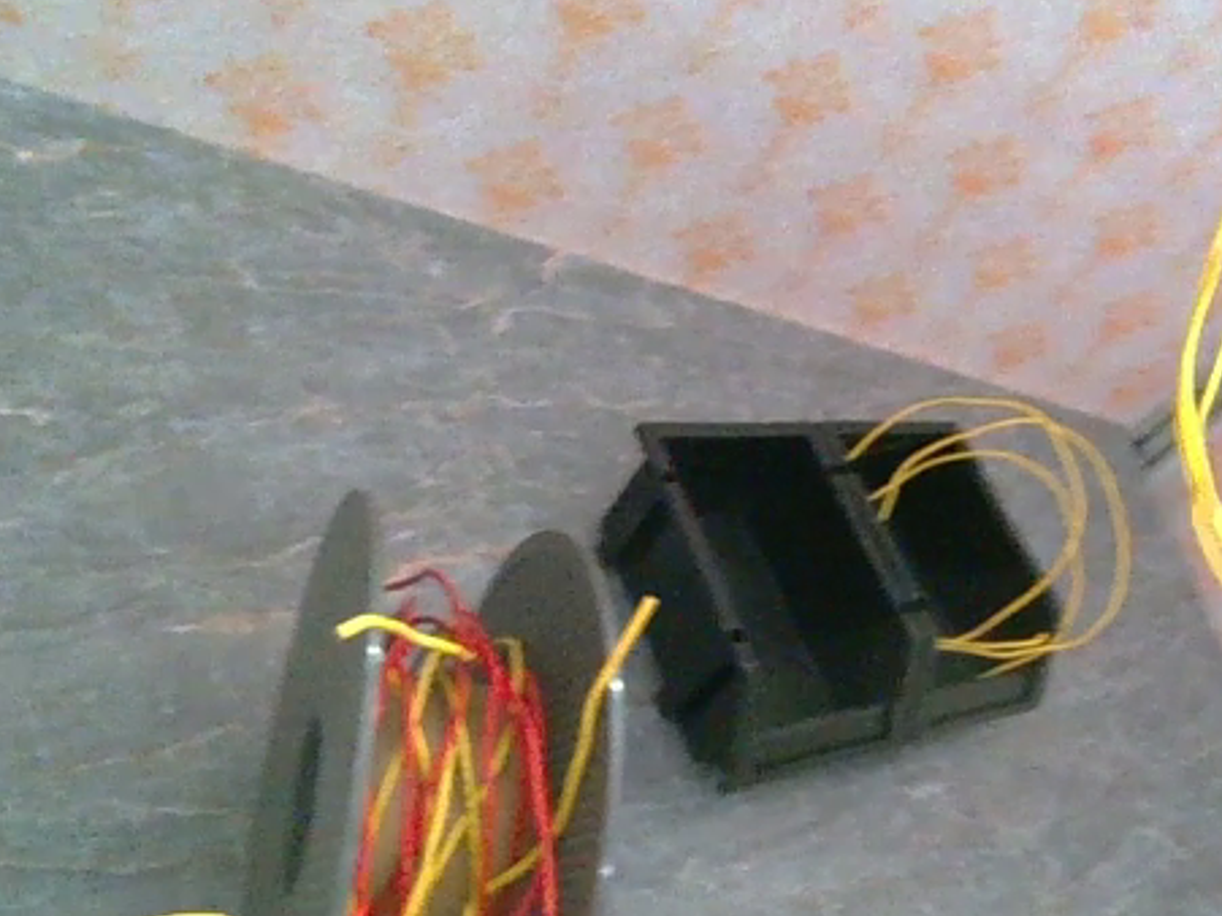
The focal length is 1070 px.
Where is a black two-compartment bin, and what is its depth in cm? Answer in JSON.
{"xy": [803, 616], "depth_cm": 61.4}
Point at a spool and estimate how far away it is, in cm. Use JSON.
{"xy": [543, 597], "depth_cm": 35.0}
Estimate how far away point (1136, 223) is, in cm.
78.5
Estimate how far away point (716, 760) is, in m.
0.521
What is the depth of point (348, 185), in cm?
63.2
